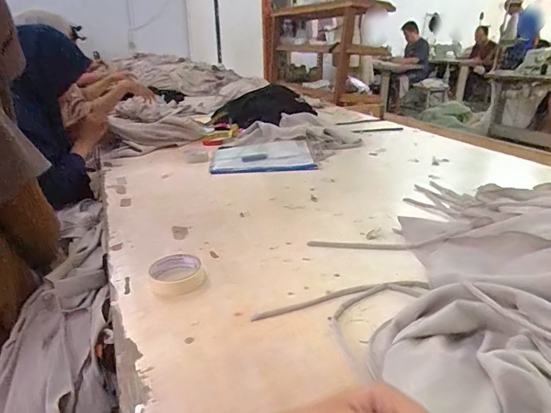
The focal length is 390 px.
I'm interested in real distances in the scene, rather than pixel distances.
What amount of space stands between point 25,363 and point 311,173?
0.784m

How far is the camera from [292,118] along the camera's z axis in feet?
4.803

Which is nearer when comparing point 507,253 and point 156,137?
point 507,253

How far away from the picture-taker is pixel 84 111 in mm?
1624

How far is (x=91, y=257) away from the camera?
759 millimetres

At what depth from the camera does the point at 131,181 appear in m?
1.086

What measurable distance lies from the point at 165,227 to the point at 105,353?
26.1 cm

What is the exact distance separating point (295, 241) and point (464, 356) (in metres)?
0.369

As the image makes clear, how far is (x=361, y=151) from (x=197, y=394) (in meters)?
1.048

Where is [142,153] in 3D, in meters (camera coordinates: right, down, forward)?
(-0.445, -0.179, 1.306)

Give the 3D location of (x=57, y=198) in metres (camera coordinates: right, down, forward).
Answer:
(-0.683, -0.025, 1.221)

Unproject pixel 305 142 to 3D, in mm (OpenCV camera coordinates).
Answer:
(100, -212, 1289)

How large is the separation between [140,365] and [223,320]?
4.67 inches

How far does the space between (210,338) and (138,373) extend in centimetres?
9.4

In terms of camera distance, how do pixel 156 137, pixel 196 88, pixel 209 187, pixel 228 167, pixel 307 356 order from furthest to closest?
1. pixel 196 88
2. pixel 156 137
3. pixel 228 167
4. pixel 209 187
5. pixel 307 356

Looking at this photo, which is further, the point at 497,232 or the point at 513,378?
the point at 497,232

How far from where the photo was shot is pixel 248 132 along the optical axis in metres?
1.381

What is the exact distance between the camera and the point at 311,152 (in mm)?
1230

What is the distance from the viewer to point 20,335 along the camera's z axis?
0.638m

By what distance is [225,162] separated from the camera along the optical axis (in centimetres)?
120.0

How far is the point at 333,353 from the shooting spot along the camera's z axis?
480mm

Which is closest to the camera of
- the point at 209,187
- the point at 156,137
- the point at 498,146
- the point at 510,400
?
the point at 510,400
